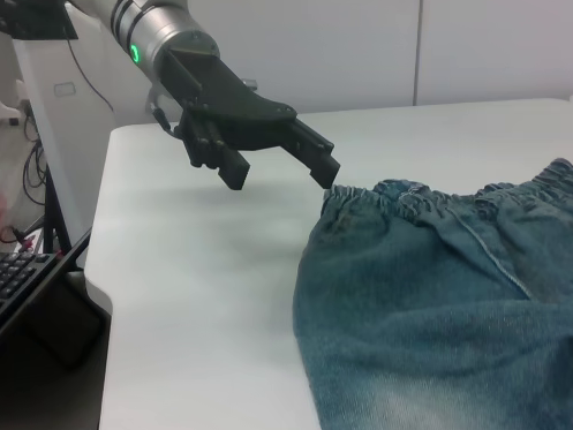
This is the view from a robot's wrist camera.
How far back from the lens is pixel (x=211, y=193), in cm?

Its depth is about 68.4cm.

Of pixel (x=294, y=137) and pixel (x=209, y=410), which is a longer way from the camera?

It would be pixel (x=294, y=137).

i need the depth for pixel (x=191, y=114)
(in cm)

48.1cm from the camera.

Going by depth from the camera, is pixel (x=326, y=401) the nearer one relative to pixel (x=34, y=379)?

Yes

I'd like the distance from the camera to pixel (x=518, y=324). (in cm)

Somewhere near 39.9cm.

